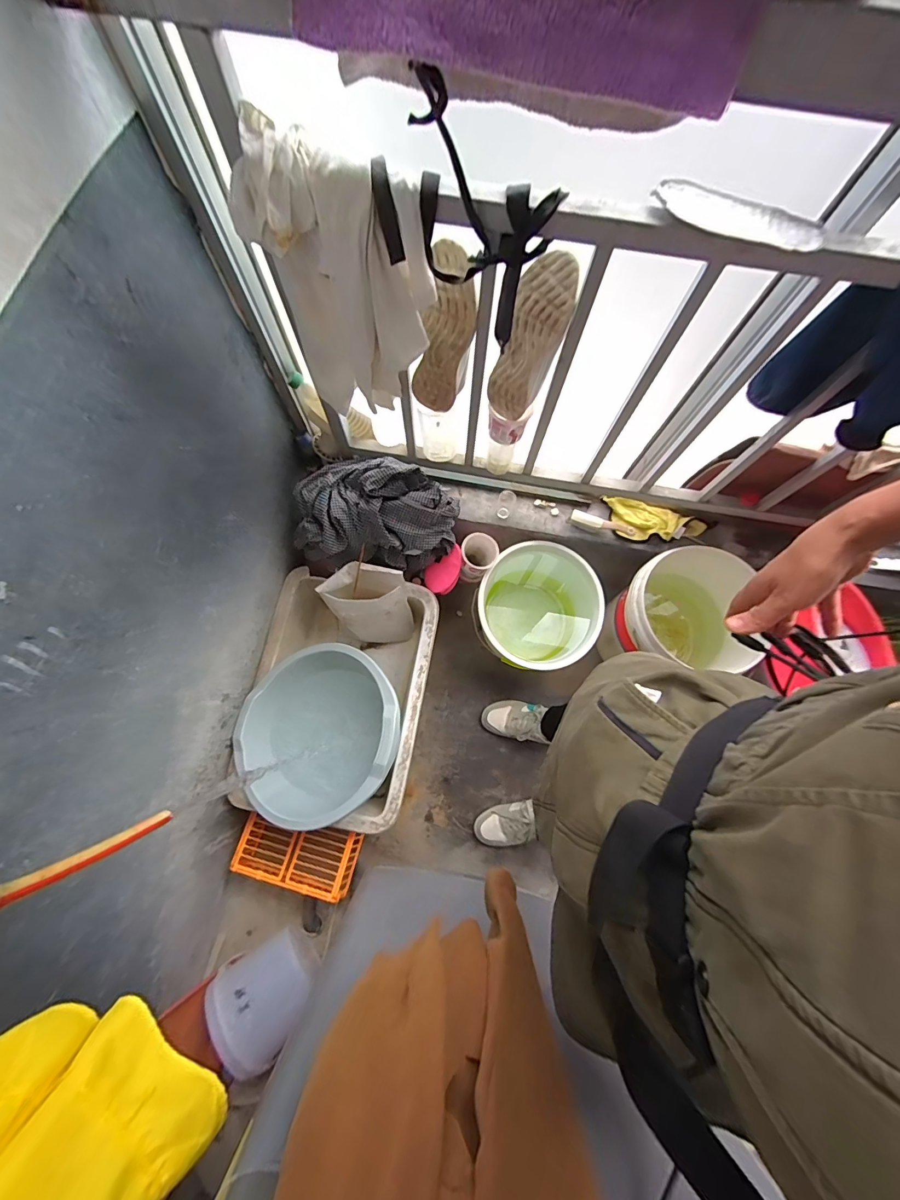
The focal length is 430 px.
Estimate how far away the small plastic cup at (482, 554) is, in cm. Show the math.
Edge pixels: (476, 532), (476, 584)
Actual size ≈ 13.1 cm
Size in the image = 584 − 532 = 52 px
Depth = focal length × actual size ÷ size in the image = 430 × 13.1 ÷ 52 = 108.3 cm
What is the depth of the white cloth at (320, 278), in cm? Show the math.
Edge pixels: (241, 103), (393, 409)
Actual size ≈ 48.2 cm
Size in the image = √((393 − 241)² + (409 − 103)²) = 342 px
Depth = focal length × actual size ÷ size in the image = 430 × 48.2 ÷ 342 = 60.6 cm
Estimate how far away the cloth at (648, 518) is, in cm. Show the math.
Edge pixels: (601, 499), (706, 528)
Actual size ≈ 26.8 cm
Size in the image = √((706 − 601)² + (528 − 499)²) = 109 px
Depth = focal length × actual size ÷ size in the image = 430 × 26.8 ÷ 109 = 105.7 cm
